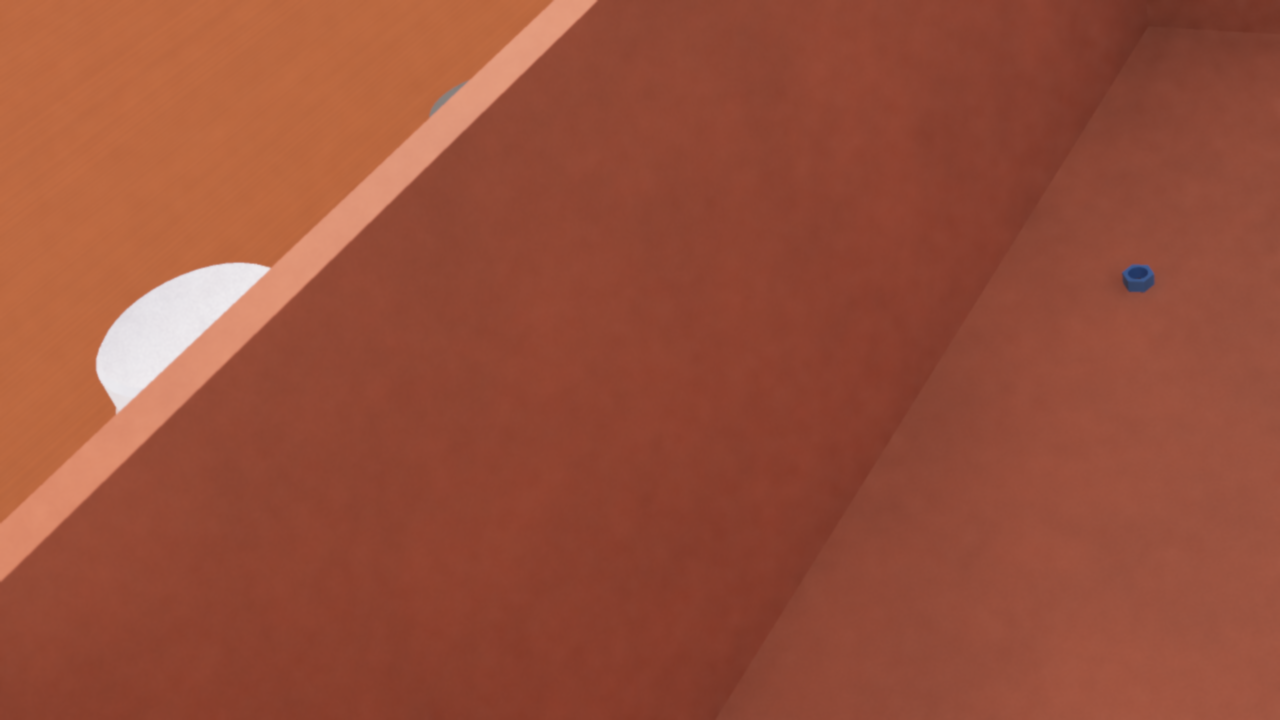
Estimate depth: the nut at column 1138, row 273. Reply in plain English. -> Maybe 57.9 centimeters.
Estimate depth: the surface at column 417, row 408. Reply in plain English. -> Maybe 33.8 centimeters.
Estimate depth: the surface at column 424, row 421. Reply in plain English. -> Maybe 34.0 centimeters.
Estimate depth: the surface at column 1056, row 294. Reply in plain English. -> Maybe 58.5 centimeters.
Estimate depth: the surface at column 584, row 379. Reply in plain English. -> Maybe 38.8 centimeters.
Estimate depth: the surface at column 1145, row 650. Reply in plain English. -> Maybe 45.8 centimeters.
